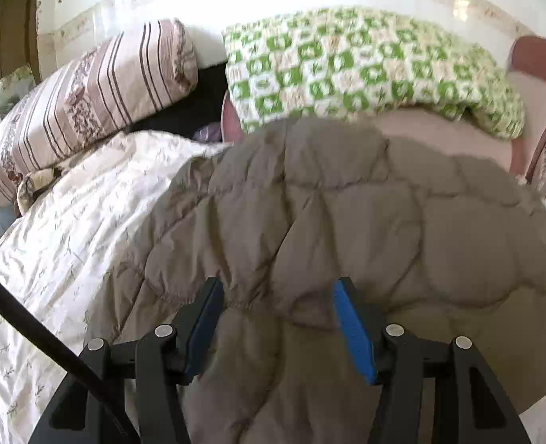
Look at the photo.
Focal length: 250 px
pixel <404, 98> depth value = 13.3 in
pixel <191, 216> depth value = 7.4 in
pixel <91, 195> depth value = 15.1 in
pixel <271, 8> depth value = 19.9 in
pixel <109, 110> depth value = 15.7 in
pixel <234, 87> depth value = 15.5 in
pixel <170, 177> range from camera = 16.3 in
